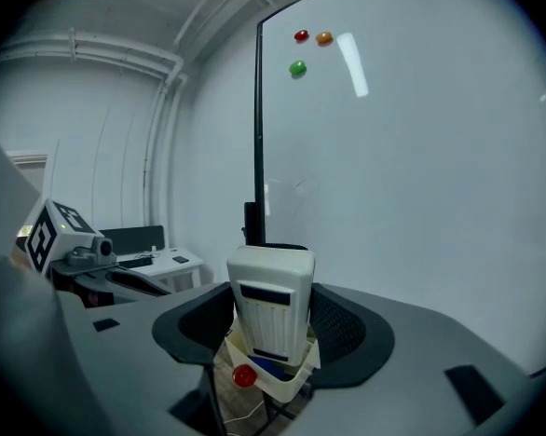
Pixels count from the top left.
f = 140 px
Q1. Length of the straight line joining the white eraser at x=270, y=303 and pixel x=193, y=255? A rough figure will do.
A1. roughly 50 inches

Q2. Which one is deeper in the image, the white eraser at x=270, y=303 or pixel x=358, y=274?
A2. I'd go with pixel x=358, y=274.

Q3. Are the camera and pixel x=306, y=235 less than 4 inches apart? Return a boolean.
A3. False

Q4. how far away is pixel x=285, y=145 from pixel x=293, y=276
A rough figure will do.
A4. Just about 8 inches.

